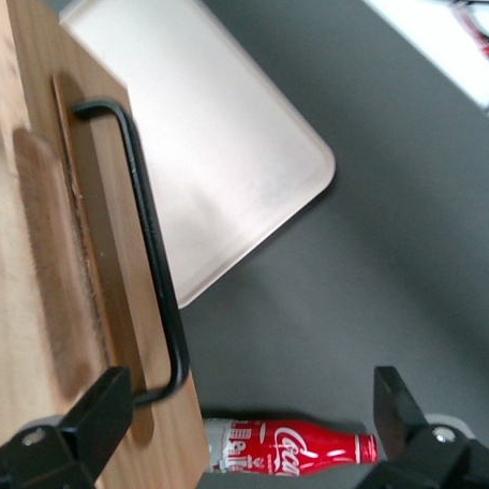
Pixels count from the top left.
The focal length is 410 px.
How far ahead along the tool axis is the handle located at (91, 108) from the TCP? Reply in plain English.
I'd say 2.0 inches.

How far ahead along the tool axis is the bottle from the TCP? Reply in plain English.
Looks like 9.5 inches.

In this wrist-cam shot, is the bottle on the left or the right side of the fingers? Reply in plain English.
It's right for the bottle.

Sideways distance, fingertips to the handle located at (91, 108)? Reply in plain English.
Estimate: 3.0 inches left.

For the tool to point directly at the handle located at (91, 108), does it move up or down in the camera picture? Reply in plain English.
Looks like up.

